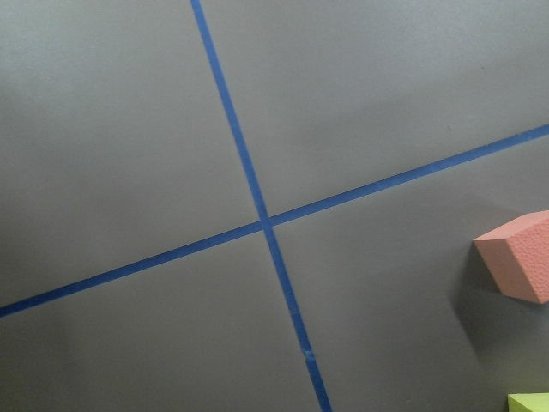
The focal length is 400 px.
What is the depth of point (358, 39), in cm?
41.8
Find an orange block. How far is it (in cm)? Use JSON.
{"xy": [513, 251], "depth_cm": 33.0}
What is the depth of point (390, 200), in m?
0.40
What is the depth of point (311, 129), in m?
0.41
